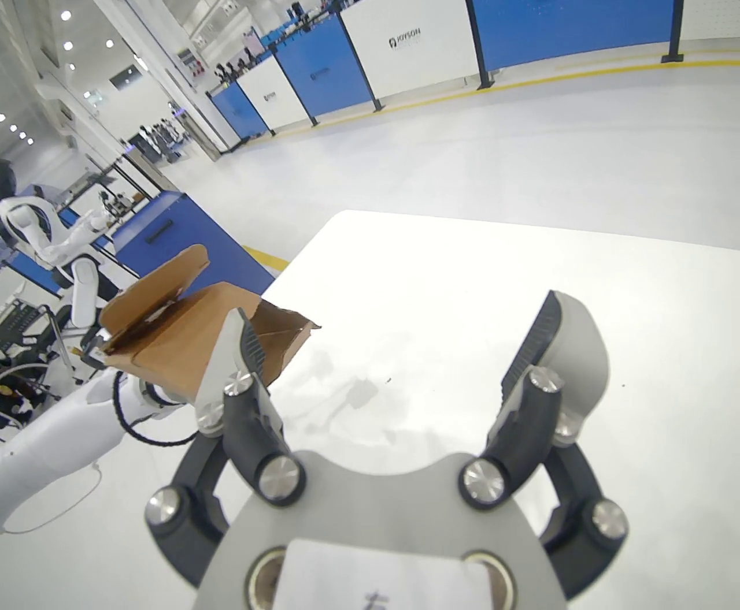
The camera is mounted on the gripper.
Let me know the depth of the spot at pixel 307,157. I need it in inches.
About 144.1 in.
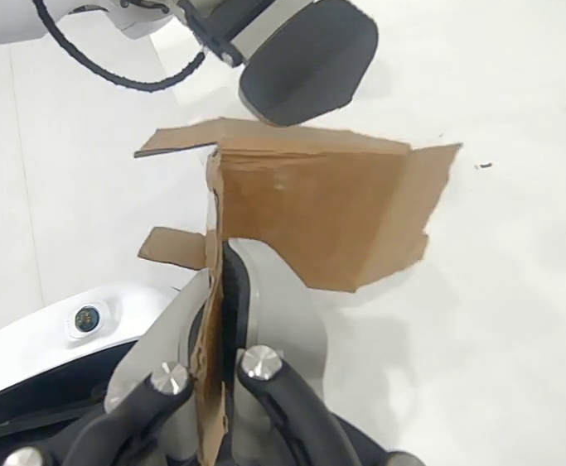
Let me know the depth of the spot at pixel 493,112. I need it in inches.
About 14.4 in.
